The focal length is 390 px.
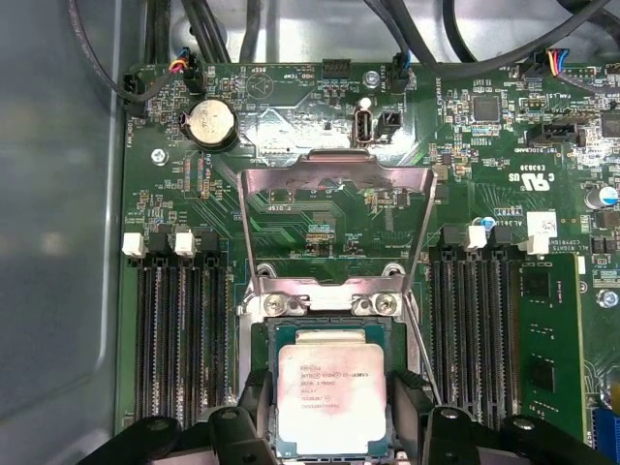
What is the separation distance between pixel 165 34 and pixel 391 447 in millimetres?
217

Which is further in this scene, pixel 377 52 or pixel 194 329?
pixel 377 52

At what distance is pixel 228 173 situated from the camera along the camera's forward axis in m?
0.17

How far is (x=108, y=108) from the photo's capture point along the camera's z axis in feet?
0.53

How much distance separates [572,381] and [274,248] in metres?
0.12

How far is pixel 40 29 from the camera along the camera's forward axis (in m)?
0.12

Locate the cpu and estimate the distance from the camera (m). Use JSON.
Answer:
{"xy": [331, 397], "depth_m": 0.153}

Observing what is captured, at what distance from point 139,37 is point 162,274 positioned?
0.12 meters

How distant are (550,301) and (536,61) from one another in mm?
103

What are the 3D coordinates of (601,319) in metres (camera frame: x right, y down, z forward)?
(0.127, 0.036, 0.164)

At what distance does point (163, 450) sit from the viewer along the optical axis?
3.65 inches

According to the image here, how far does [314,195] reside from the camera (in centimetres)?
16.9

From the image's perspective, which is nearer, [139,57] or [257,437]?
[257,437]

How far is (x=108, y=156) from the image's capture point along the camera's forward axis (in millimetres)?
162

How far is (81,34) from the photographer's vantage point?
13.5 centimetres

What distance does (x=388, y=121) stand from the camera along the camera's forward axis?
16.5 centimetres

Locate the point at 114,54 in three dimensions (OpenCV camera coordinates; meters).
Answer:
(-0.084, -0.079, 0.166)
